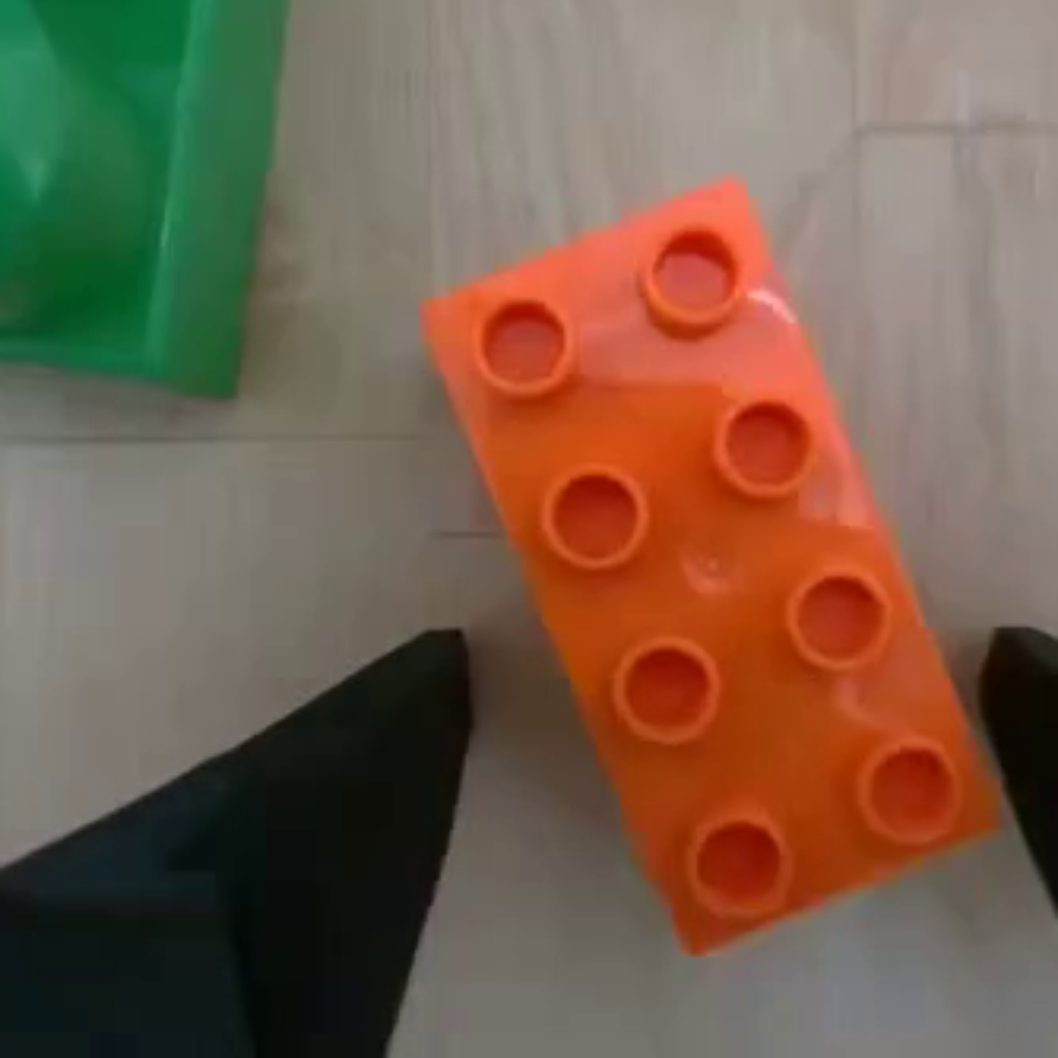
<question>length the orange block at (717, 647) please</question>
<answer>about 0.06 m</answer>
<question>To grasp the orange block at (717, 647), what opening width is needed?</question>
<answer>about 0.03 m</answer>
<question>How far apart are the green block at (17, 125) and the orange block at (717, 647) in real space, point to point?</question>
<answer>about 0.07 m</answer>
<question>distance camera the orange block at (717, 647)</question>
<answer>about 0.08 m</answer>
